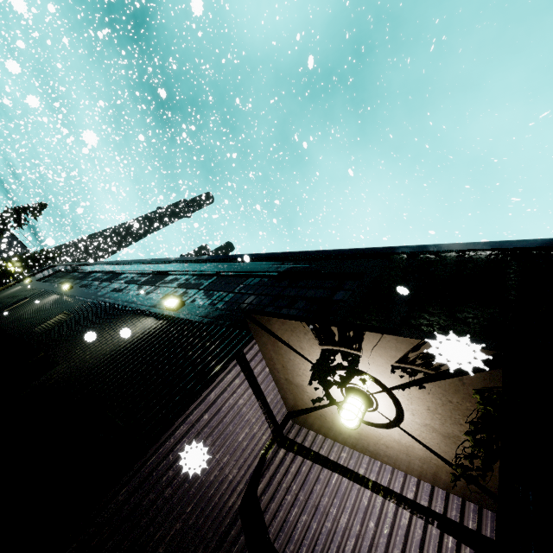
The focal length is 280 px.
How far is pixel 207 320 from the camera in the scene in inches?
213

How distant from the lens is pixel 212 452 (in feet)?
12.3

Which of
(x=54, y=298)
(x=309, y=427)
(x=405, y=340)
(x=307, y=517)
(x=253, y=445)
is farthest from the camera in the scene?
(x=54, y=298)

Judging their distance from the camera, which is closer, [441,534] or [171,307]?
[441,534]

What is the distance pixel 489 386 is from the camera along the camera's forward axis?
7.91ft

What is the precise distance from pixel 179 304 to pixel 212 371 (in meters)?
2.80

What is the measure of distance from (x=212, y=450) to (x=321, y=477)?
5.68ft

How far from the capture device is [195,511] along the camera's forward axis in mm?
3562

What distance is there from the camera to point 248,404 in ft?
13.9

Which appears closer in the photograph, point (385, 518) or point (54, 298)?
point (385, 518)

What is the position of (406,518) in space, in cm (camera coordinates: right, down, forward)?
(161, 300, 343)

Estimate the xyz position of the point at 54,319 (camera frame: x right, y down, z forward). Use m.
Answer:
(-7.05, 1.36, 8.80)

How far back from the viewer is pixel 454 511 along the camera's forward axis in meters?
3.35

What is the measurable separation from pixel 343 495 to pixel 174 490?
7.45ft

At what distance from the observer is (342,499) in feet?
12.5

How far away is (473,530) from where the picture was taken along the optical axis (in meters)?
3.15

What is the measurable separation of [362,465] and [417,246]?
12.0 feet

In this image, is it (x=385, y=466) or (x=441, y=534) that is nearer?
(x=441, y=534)

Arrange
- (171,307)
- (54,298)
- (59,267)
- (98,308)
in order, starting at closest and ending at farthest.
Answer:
(171,307) < (98,308) < (54,298) < (59,267)

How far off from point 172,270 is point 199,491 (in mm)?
7059

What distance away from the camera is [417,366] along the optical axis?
2.75m

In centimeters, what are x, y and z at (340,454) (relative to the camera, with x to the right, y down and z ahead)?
(100, 280, 436)

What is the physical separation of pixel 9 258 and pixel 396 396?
69.3m
